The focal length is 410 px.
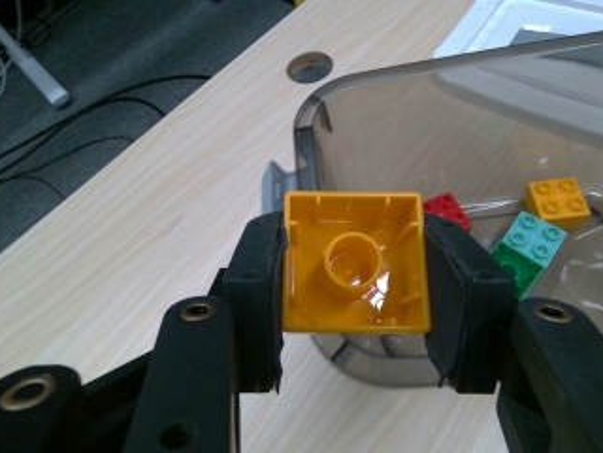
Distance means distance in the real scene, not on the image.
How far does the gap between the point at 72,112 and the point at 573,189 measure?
62.54 inches

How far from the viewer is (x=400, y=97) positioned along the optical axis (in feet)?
0.764

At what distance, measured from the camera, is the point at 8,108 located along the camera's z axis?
5.030 ft

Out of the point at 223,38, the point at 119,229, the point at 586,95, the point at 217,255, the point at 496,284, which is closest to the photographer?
the point at 496,284

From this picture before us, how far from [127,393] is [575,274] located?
0.984 feet

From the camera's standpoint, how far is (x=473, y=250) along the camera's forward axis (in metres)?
0.084

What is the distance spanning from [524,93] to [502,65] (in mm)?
27

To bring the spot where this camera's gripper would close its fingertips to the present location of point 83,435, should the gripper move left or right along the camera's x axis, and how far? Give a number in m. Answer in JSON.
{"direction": "left", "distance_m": 0.045}

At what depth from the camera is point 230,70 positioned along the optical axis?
0.451 metres

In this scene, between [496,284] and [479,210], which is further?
[479,210]

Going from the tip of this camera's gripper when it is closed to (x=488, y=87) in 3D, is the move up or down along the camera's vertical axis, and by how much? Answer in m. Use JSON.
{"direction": "up", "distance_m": 0.087}

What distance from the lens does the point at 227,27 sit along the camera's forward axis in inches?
60.77

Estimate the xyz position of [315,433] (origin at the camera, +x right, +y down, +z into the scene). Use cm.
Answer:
(0.9, 13.1, 25.8)

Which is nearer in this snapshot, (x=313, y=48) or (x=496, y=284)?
(x=496, y=284)

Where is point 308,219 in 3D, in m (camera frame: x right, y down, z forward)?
(0.002, -0.002, 0.108)

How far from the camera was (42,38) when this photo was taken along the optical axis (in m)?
1.738

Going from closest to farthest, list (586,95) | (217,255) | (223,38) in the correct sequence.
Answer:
(586,95), (217,255), (223,38)

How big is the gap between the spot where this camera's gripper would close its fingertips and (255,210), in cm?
24.5

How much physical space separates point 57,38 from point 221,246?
1.849m

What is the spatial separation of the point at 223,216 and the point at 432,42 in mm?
277

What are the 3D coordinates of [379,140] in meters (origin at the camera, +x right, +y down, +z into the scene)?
(0.049, -0.054, 0.255)

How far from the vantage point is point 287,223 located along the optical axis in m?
0.097

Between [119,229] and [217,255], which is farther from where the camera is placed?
[119,229]

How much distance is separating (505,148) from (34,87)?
1.791 m

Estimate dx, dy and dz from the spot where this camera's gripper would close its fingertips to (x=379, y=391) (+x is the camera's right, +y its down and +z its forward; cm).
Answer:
(3.8, 9.9, 15.0)

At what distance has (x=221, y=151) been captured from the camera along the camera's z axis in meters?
0.393

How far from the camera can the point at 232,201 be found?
36.1 cm
